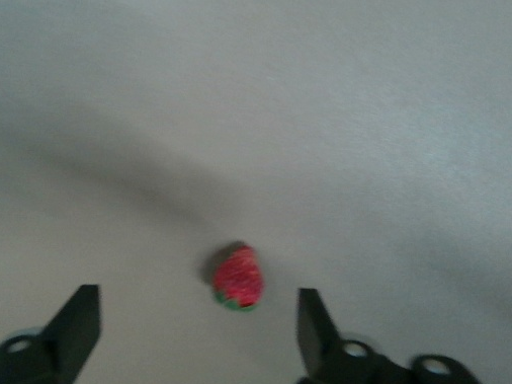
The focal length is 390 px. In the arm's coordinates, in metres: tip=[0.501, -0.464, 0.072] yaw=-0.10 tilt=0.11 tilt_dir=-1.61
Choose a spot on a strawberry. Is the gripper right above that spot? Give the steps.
Strawberry: at (237, 278)
Spot straight below the gripper: (205, 242)
Error right in the picture ≈ 0.018 m
Error up in the picture ≈ -0.015 m
Picture right, in the arm's axes = (cos(yaw), sin(yaw)) = (cos(-0.10), sin(-0.10)) = (0.995, -0.100)
Picture up, in the arm's axes = (-sin(yaw), cos(yaw)) = (0.100, 0.995)
Move = error right × picture right + error up × picture up = 0.018 × (0.995, -0.100) + (-0.015) × (0.100, 0.995) = (0.016, -0.017) m
Goal = tip + move = (0.501, -0.464) + (0.016, -0.017) = (0.517, -0.481) m
Distance to move = √(0.016² + (-0.017)²) = 0.023 m
Lined up (within 0.02 m)? 0.023 ≥ 0.02, so no
